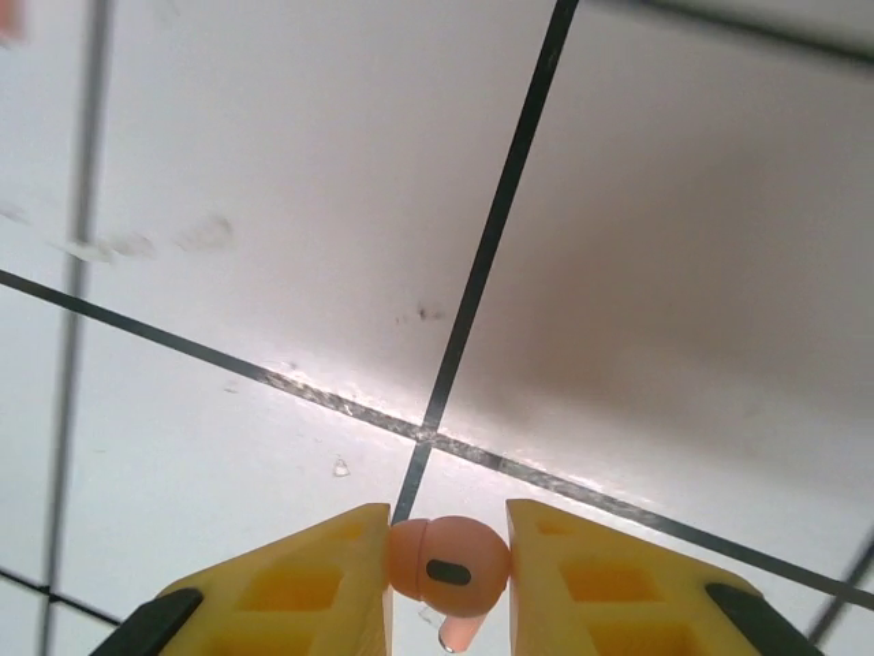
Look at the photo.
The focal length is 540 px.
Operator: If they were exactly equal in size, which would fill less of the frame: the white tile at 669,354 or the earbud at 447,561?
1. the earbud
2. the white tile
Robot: 2
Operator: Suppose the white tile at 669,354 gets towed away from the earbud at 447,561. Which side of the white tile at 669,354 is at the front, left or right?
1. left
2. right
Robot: 2
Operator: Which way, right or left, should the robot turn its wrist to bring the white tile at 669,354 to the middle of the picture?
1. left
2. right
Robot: 2
